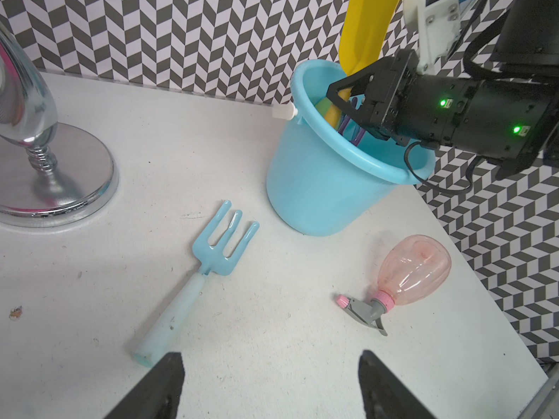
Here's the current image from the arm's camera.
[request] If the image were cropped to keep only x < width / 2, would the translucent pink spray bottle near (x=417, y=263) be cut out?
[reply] yes
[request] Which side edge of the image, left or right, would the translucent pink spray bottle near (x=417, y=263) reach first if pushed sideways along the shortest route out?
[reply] right
